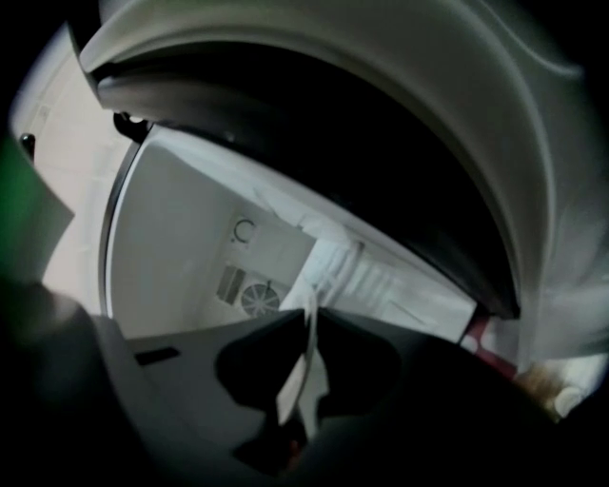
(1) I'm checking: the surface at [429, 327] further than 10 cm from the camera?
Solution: yes
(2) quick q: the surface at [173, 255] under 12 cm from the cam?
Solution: no
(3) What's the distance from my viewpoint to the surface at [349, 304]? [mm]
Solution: 310 mm from the camera.
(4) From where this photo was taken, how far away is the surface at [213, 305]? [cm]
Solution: The camera is 27.5 cm from the surface at [213, 305].
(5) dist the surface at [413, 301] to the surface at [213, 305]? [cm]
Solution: Somewhere around 41.5 cm.
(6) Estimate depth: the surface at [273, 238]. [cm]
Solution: Approximately 28.1 cm.
